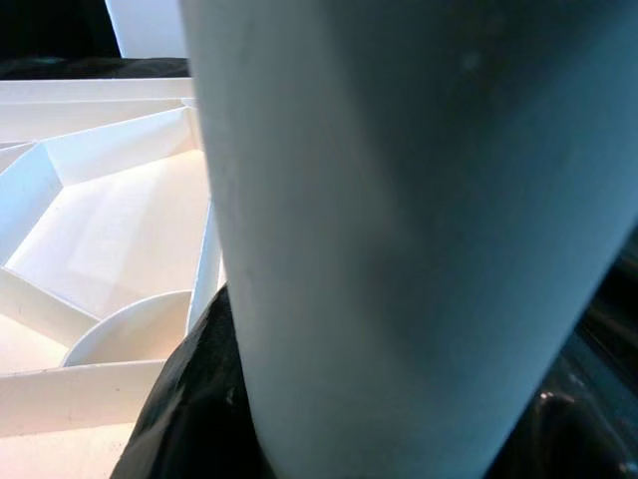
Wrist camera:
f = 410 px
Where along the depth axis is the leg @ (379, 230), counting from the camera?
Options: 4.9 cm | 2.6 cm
4.9 cm
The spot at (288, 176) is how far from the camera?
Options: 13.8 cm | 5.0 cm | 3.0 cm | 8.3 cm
5.0 cm
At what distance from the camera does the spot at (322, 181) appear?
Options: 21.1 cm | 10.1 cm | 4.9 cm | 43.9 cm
4.9 cm
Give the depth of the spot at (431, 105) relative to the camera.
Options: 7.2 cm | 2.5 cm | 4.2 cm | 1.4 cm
4.2 cm
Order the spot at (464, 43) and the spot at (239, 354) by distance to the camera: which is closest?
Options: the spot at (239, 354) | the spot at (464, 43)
the spot at (464, 43)
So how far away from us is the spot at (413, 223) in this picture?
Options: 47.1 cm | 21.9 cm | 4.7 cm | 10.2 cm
4.7 cm
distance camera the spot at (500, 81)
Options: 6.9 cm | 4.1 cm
4.1 cm
